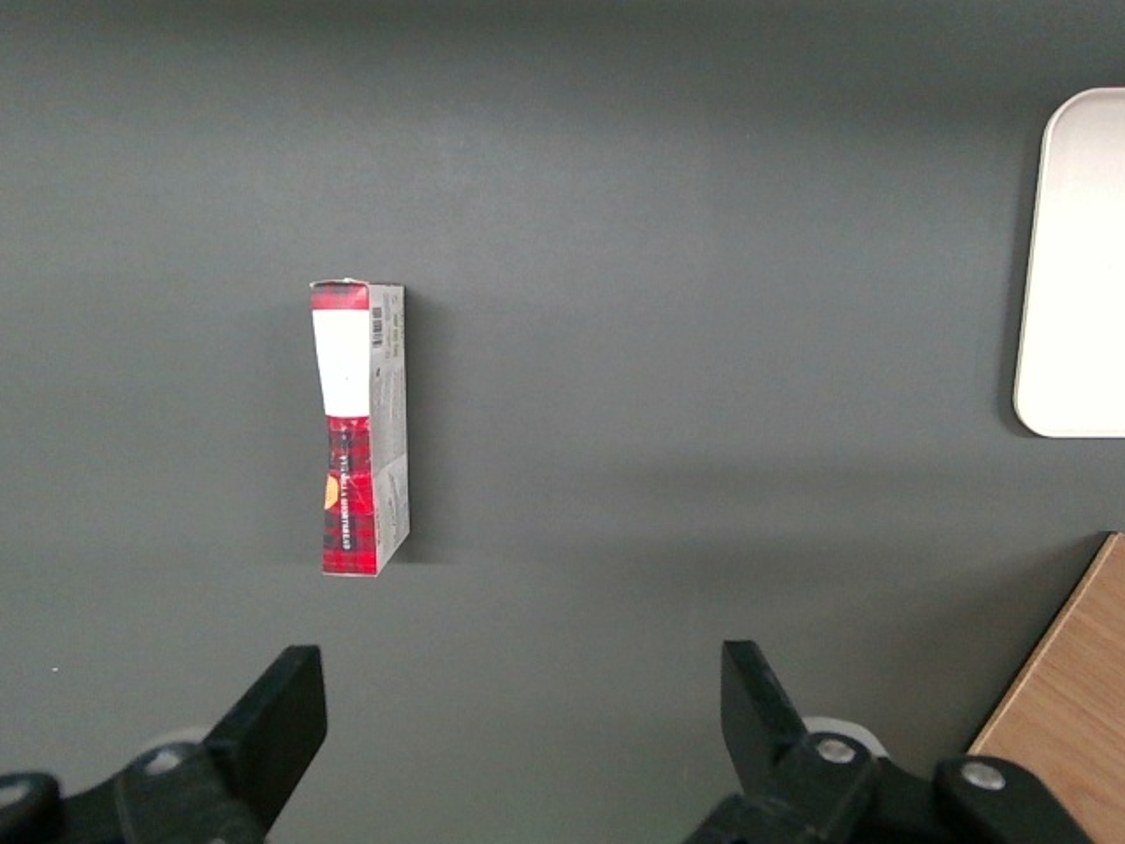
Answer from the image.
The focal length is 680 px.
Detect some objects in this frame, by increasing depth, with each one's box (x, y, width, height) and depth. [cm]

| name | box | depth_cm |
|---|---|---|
| red white box | [311, 278, 99, 299] | 44.4 |
| brown wooden board | [970, 535, 155, 309] | 54.4 |
| white tray | [1014, 88, 111, 350] | 54.7 |

